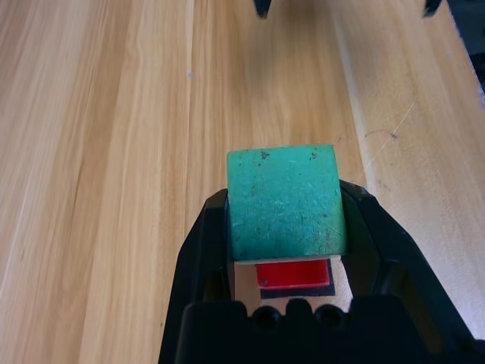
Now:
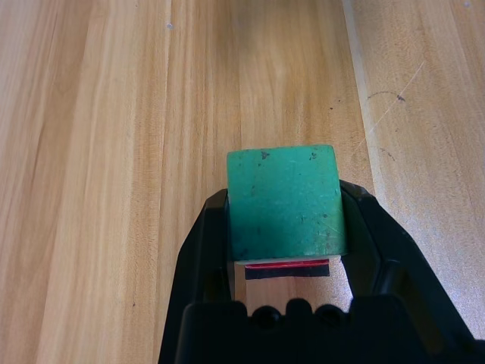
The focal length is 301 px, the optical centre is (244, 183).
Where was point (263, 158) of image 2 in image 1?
moved
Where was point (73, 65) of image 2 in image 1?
[107, 111]
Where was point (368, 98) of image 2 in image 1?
[365, 136]
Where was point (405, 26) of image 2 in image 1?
[395, 73]
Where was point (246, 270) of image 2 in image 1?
[261, 290]
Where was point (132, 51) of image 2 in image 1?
[158, 98]
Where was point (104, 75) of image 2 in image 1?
[134, 119]
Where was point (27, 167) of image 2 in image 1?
[68, 201]
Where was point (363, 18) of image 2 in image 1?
[358, 66]
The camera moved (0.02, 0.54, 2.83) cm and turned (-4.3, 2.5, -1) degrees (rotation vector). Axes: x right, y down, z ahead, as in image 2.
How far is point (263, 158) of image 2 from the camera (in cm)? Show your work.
Same point in image 1: it moved, so can't triangulate
Estimated depth ≈ 10.8 cm
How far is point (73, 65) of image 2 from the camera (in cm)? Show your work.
Same point in image 1: (107, 111)
Lens distortion: small
Corrected for the turn = (107, 111) rotated by (4.3, -2.5, 1) degrees = (89, 82)
Shift in y = 82 - 65 = 17 px
Pixels from centre = 82 - 183 = -101 px
Depth = (focal length · move down - pixels from centre · move ahead) / shift = (301 · 0.54 - (-101) · 2.83) / 17 = (162.54 - (-285.83)) / 17 = 448.37 / 17 = 26.4 cm
